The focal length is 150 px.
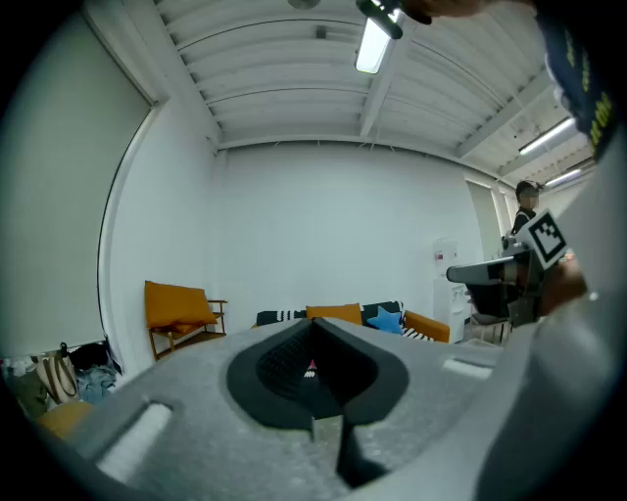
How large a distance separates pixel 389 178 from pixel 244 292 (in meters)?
2.30

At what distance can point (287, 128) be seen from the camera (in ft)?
5.12

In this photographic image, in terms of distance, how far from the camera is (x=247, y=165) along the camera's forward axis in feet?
5.50

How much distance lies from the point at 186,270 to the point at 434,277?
288.8cm

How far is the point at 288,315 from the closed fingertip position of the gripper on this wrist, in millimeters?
1488

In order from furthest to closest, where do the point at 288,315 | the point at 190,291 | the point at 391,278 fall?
the point at 391,278
the point at 288,315
the point at 190,291

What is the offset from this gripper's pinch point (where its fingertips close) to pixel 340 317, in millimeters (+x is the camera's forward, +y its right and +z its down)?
(1202, 243, 590)

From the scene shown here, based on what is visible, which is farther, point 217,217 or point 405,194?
point 405,194

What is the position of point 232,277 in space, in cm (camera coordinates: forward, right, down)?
(150.3, -89.7, 30.9)

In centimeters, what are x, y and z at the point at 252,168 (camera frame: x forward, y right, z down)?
(167.3, -78.6, -103.5)

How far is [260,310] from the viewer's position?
148.2 centimetres

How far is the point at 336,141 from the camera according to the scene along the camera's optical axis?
5.875 ft

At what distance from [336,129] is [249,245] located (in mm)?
1814

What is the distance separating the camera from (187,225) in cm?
120.5

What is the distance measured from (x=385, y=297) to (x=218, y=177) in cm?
251.7

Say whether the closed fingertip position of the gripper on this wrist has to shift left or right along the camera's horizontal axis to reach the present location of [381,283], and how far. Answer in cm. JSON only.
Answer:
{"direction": "right", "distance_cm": 76.8}

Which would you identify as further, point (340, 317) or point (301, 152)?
point (301, 152)

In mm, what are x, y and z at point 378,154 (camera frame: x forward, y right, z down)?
(1809, 929, -1375)

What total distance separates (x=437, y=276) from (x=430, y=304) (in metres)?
0.39

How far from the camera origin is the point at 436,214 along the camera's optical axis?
68.82 inches

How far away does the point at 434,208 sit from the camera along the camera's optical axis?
5.769 feet

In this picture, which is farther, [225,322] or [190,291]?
[225,322]

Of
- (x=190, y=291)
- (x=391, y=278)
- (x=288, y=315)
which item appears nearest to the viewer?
(x=190, y=291)

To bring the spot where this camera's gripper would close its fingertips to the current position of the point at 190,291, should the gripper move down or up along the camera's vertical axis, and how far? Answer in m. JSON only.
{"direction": "down", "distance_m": 0.305}

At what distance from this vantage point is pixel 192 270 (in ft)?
4.12

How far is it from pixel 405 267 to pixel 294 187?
1.65 meters

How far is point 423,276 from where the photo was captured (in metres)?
1.63
